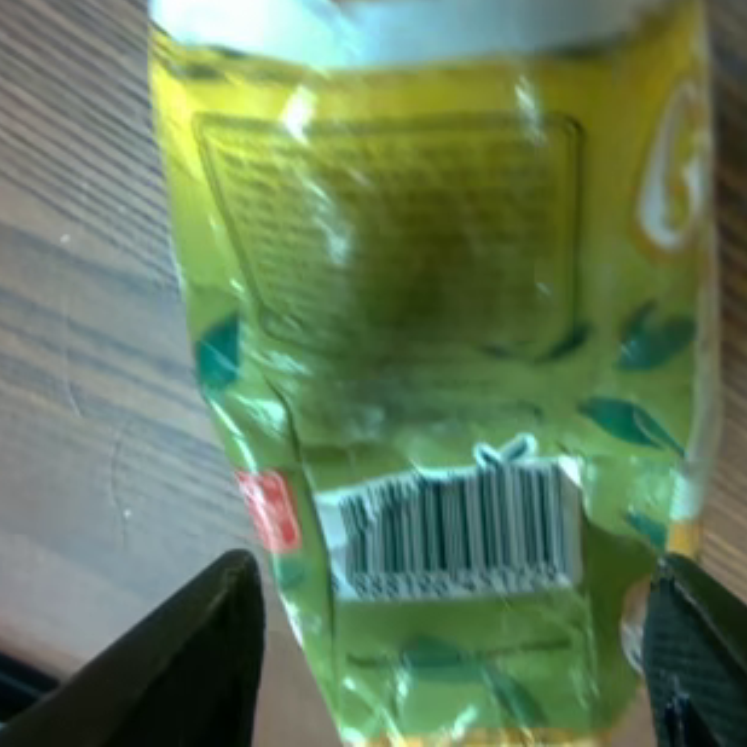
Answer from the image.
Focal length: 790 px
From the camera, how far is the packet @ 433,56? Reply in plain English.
Estimated at 3 inches.
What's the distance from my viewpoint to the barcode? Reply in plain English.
The depth is 4 inches.
